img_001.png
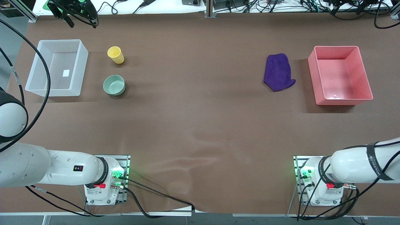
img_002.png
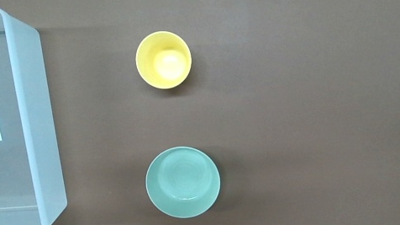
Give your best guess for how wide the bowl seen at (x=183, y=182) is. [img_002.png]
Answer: 12.8cm.
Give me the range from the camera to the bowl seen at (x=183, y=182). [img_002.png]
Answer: 57.6cm.
